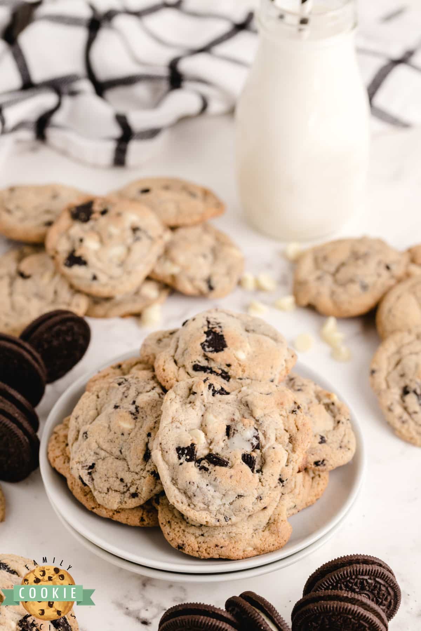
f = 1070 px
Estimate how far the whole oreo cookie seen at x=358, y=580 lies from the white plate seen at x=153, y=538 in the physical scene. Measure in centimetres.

11.1 centimetres

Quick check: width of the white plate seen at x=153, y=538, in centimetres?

15.9 centimetres

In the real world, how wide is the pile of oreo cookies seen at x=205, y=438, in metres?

0.162 metres

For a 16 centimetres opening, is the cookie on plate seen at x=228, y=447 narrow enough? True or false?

true

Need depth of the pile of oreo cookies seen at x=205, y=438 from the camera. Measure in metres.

0.557 metres

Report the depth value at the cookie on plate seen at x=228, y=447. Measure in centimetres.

55.4 centimetres

